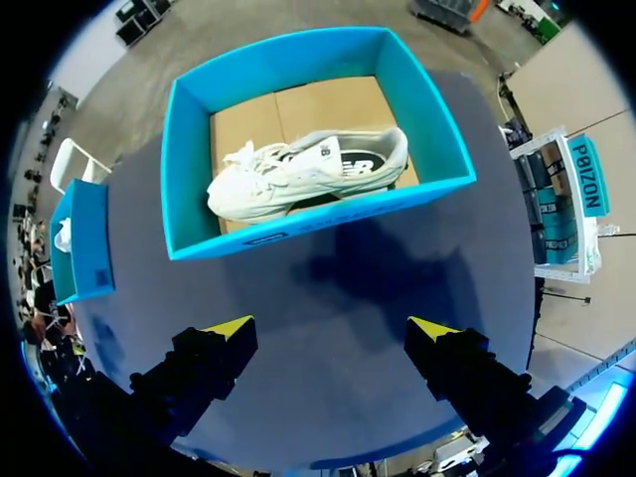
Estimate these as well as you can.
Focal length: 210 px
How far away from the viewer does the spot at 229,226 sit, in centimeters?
~32.4 cm
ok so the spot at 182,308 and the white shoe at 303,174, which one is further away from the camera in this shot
the spot at 182,308
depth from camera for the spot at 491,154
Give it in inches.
~13.5 in
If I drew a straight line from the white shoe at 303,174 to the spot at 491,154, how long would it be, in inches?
~17.2 in
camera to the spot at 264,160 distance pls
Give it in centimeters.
~23.9 cm
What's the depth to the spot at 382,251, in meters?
~0.334 m
